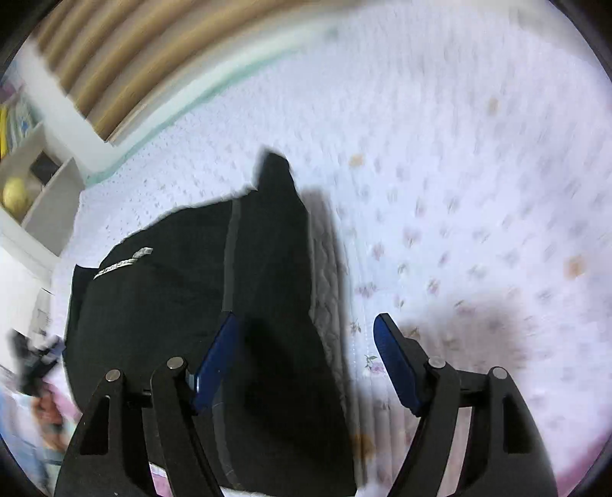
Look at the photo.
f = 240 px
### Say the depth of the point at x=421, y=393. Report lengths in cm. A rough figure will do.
Its depth is about 6 centimetres.

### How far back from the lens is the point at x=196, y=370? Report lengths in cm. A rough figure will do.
Its depth is about 7 centimetres.

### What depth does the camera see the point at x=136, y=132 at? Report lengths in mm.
That's 769 millimetres.

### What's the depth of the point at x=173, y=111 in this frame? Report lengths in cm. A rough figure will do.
It's 75 centimetres away.

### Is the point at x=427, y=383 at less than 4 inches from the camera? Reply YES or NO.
YES

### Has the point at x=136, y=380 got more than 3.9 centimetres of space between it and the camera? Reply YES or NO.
YES

